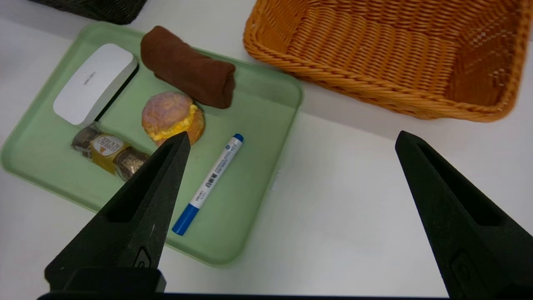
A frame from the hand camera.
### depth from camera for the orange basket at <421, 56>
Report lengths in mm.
around 371 millimeters

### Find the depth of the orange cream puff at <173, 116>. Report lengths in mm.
around 327 millimeters

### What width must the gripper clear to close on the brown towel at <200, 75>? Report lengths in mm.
around 52 millimeters

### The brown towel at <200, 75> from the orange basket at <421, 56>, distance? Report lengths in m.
around 0.30 meters

